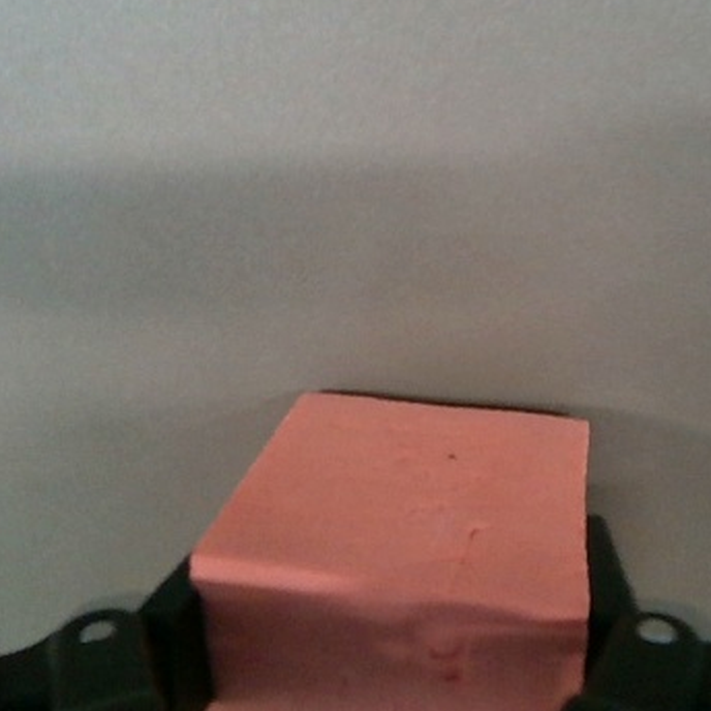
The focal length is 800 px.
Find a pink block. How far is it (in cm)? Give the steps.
Location: (393, 565)
Edge pixels: (193, 577), (585, 577)
Size in pixels = 585 - 193 = 392 px
Actual size ~ 5.9 cm
Distance from the camera = focal length * actual size / size in pixels = 800 * 5.9 / 392 = 12.0 cm
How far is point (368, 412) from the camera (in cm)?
16.1
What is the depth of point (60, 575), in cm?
19.8
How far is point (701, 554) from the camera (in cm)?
18.2
